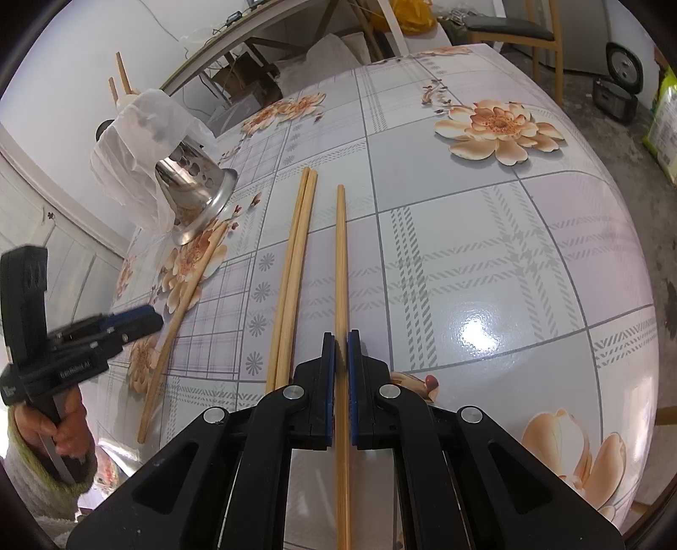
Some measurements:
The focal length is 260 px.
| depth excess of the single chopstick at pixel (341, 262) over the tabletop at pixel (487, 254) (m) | 0.032 |
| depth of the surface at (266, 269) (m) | 0.178 |
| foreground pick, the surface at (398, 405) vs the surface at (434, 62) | surface at (398, 405) |
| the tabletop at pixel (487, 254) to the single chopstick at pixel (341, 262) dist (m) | 0.082 |
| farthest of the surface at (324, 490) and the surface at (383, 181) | surface at (383, 181) |
